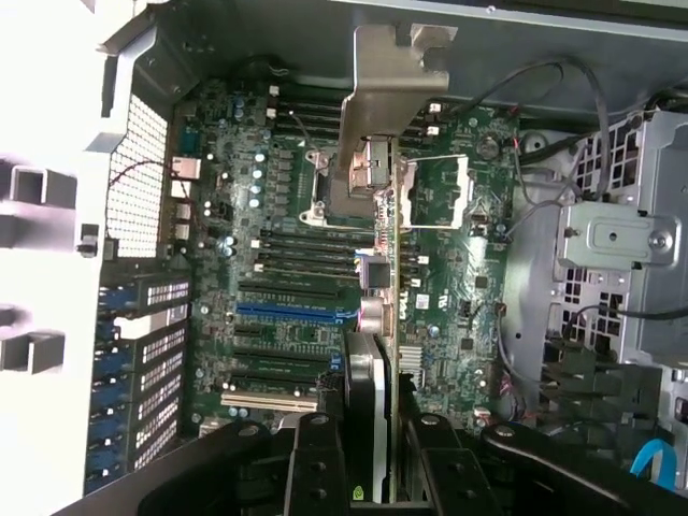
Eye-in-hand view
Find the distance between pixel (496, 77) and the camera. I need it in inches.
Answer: about 13.3 in
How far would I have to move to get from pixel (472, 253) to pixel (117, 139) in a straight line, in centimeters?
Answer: about 29.8 cm
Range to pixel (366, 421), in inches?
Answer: about 4.9 in
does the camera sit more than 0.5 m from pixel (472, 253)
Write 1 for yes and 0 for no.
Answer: 0
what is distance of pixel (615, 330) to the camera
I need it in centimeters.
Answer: about 32.8 cm
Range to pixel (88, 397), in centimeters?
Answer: about 23.6 cm
